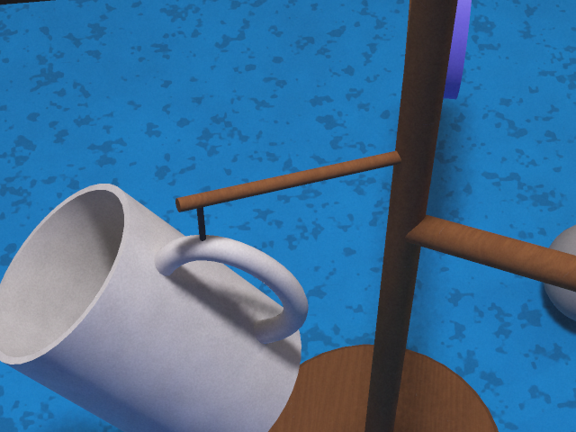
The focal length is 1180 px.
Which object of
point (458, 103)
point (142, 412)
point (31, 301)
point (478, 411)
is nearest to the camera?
point (142, 412)

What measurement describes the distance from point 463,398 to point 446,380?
15 mm

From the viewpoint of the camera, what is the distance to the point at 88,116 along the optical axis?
0.830m

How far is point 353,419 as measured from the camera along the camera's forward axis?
0.668 meters

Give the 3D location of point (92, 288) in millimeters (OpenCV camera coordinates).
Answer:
(-86, 32, 521)

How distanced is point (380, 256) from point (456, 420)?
130 millimetres

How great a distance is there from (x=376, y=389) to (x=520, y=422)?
0.134 m

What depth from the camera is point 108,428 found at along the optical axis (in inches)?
26.80

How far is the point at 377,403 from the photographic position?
60.0 cm

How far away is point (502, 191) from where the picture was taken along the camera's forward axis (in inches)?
31.04

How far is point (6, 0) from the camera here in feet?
3.934

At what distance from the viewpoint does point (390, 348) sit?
0.556m

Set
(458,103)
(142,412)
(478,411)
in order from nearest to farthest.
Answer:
(142,412) → (478,411) → (458,103)

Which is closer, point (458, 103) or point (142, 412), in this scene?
point (142, 412)

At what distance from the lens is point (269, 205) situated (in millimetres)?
781

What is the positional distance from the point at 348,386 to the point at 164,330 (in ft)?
0.817

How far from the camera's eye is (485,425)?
66.6cm

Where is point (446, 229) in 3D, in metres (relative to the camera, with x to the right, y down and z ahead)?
(0.064, 0.005, 0.474)

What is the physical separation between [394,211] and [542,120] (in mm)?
381

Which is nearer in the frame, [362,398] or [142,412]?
[142,412]

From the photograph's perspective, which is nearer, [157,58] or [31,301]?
[31,301]

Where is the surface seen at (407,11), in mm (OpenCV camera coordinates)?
(91, -155, 896)

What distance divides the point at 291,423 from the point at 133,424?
203mm
